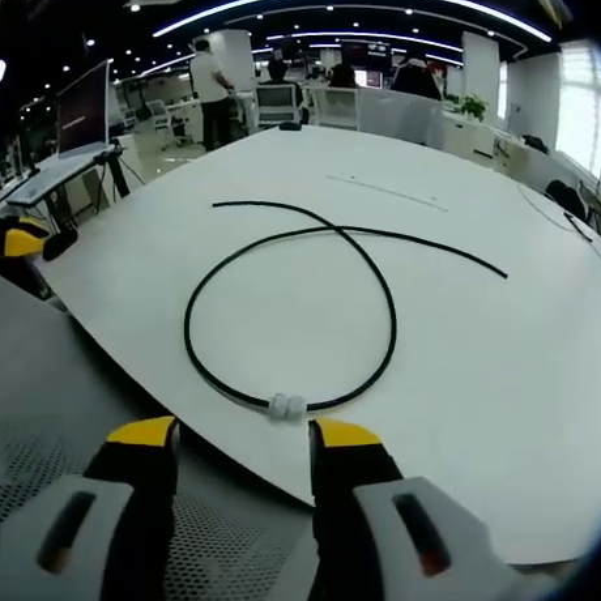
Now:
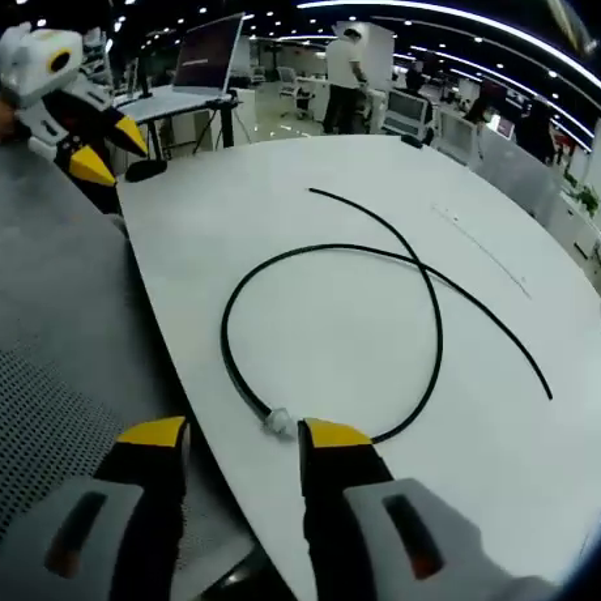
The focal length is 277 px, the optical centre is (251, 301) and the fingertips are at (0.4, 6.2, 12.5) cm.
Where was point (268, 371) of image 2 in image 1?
[247, 371]
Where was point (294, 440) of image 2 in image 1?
[300, 417]
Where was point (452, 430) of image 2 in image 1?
[431, 349]
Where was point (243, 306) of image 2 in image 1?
[199, 327]
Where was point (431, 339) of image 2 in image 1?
[374, 284]
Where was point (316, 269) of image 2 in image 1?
[249, 271]
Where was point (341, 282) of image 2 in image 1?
[274, 272]
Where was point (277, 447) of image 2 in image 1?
[289, 429]
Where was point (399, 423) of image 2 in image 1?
[376, 369]
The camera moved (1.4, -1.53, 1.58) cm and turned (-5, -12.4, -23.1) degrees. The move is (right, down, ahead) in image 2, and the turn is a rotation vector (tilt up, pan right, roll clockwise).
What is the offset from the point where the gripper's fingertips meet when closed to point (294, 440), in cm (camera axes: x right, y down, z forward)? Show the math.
In image 1: (300, 417)
Lens distortion: too large to triangulate
Estimated depth ≈ 20.8 cm
Right of the camera ≈ 3.6 cm
Down from the camera ≈ 11.6 cm
From the fingertips = (right, down, depth) - fingertips = (3.6, 11.6, 20.8) - (0.4, 6.2, 12.5) = (3.2, 5.4, 8.3) cm
Between the fingers? no
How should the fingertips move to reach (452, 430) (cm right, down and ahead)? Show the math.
In image 1: (431, 349)
Lens distortion: too large to triangulate
Estimated depth ≈ 19.8 cm
Right of the camera ≈ 20.0 cm
Down from the camera ≈ 12.8 cm
From the fingertips = (right, down, depth) - fingertips = (20.0, 12.8, 19.8) - (0.4, 6.2, 12.5) = (19.6, 6.6, 7.3) cm
Between the fingers? no
